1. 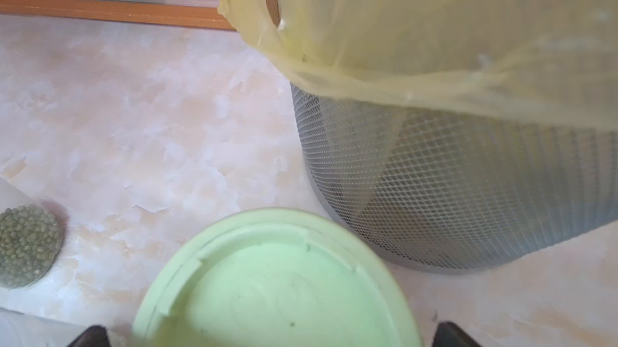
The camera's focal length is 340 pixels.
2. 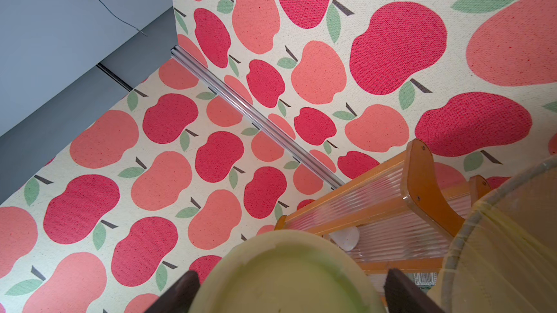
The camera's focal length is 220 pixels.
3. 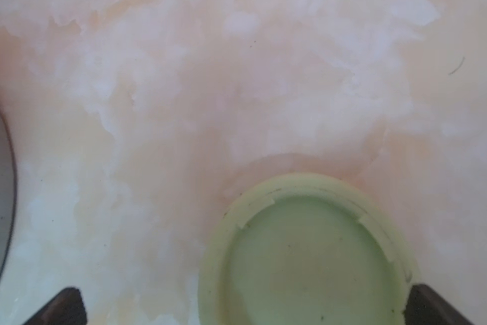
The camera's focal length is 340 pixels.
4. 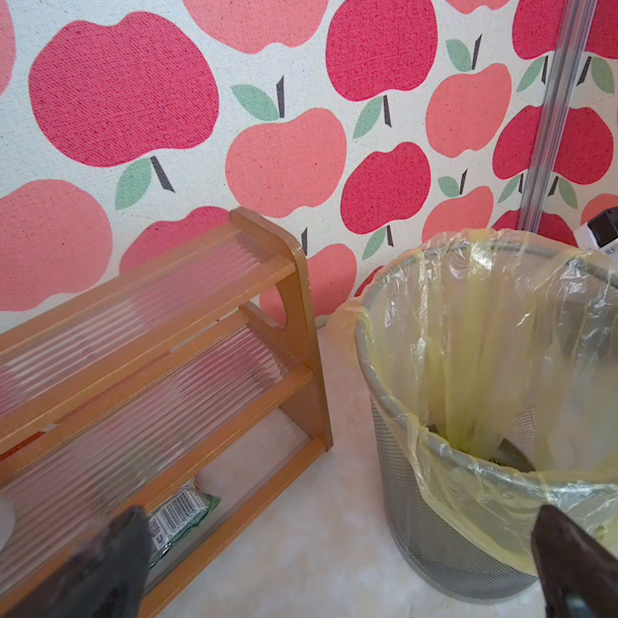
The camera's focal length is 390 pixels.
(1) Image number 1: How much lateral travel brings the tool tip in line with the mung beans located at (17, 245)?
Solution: left by 16.7 cm
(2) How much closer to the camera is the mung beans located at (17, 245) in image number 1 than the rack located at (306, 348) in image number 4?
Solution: 17.7 cm
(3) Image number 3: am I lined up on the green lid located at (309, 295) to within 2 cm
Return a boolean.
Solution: false
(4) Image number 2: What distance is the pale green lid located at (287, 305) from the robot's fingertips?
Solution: about 1.2 cm
